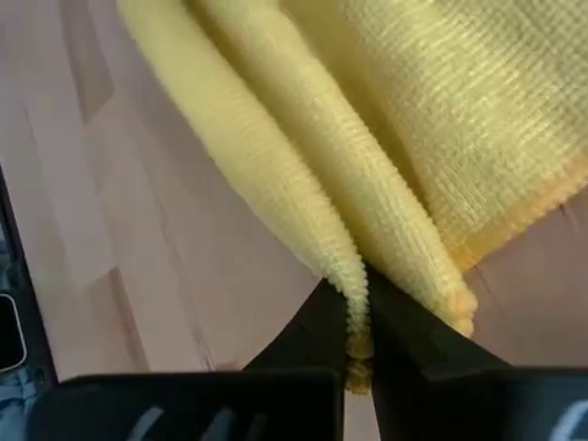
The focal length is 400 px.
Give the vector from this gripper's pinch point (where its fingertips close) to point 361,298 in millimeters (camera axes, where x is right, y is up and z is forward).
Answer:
(-1, 1, -19)

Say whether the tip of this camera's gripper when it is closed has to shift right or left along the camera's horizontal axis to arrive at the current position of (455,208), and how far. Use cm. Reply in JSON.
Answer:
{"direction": "right", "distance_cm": 2.1}

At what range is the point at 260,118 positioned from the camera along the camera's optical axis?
0.116 m

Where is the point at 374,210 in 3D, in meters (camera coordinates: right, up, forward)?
(0.020, 0.003, 0.096)

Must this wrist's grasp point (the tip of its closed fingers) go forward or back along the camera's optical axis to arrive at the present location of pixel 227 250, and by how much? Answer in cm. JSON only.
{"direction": "forward", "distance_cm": 2.7}

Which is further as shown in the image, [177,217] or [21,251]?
[21,251]

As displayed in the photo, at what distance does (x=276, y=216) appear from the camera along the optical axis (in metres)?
0.108

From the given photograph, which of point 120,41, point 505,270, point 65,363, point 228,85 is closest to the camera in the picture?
point 505,270

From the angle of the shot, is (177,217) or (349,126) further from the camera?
(177,217)

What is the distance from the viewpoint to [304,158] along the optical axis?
10.9 centimetres

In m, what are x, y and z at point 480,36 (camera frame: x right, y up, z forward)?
(0.042, 0.041, 0.086)

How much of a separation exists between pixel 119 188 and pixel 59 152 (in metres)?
0.049

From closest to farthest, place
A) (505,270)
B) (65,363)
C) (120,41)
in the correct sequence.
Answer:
(505,270)
(120,41)
(65,363)

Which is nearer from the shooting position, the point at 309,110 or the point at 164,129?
the point at 309,110

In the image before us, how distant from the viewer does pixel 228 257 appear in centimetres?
13.6

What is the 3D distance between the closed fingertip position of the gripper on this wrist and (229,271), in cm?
4.7

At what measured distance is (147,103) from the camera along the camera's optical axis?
0.152 metres

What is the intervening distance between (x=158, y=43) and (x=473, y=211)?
0.116 metres

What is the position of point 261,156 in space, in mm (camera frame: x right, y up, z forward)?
(-9, 18, 112)

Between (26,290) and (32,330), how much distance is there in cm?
2.2

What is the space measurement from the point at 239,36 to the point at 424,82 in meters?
0.058

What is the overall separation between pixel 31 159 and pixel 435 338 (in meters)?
0.218

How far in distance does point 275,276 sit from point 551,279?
7.5 cm

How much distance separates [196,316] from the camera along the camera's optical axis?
14.8cm

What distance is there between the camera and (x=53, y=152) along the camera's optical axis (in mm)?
195

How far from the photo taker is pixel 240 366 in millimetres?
137

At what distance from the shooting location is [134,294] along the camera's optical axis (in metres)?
0.168
